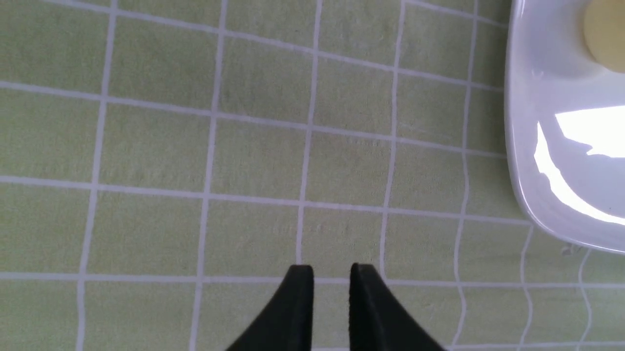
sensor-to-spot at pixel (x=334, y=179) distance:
8.8 inches
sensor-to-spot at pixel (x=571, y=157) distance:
10.6 inches
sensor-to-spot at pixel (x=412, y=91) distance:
9.3 inches
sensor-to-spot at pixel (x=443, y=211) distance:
9.6 inches
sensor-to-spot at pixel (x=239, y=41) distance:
8.2 inches
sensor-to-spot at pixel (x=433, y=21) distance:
9.5 inches
